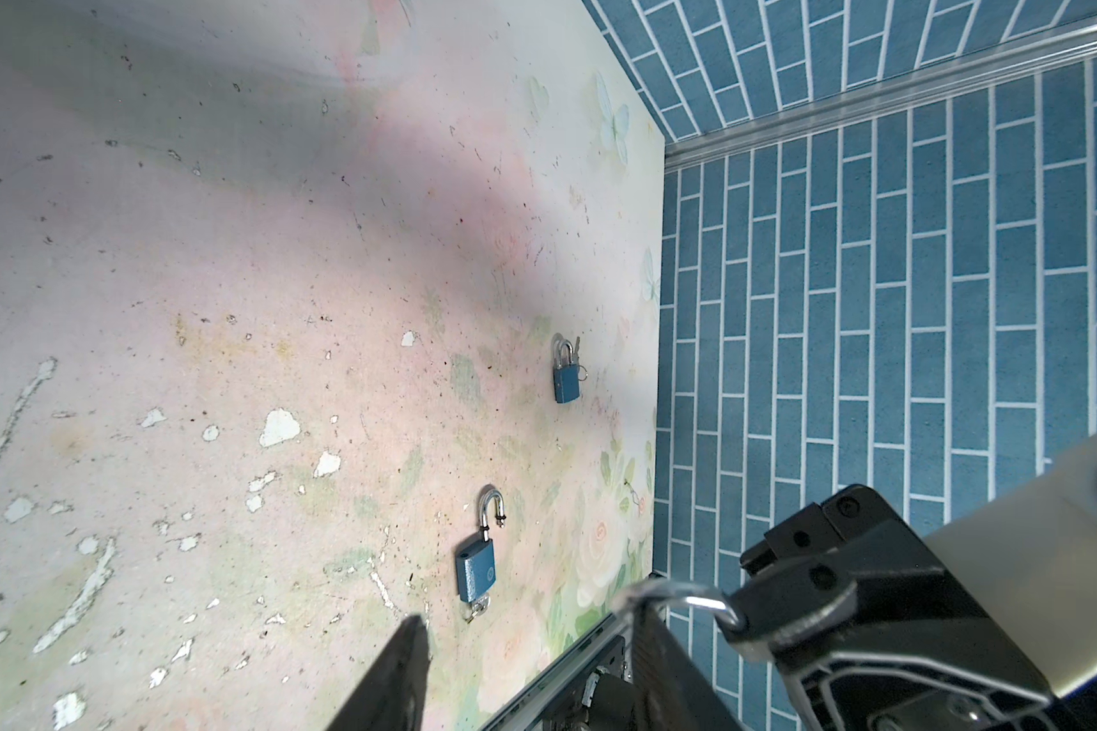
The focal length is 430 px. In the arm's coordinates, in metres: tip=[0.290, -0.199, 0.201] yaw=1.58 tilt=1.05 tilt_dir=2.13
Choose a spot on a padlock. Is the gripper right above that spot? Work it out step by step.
Padlock: pixel (474, 556)
Going straight down, the gripper lands at: (181, 504)
Gap right in the picture ~ 0.187 m
Gap up in the picture ~ -0.078 m
Picture right, in the arm's axes = (cos(yaw), sin(yaw)) = (cos(1.58), sin(1.58)) = (-0.009, 1.000)
Picture up, in the arm's axes = (-sin(yaw), cos(yaw)) = (-1.000, -0.009)
Move = gap right * picture right + gap up * picture up = 0.187 * (-0.009, 1.000) + (-0.078) * (-1.000, -0.009) = (0.076, 0.188) m
Goal = tip + move = (0.290, -0.199) + (0.076, 0.188) = (0.366, -0.011) m
Length of the move = sqrt(0.076**2 + 0.188**2) = 0.203 m
Lined up (within 0.02 m)? 0.203 >= 0.02, so no
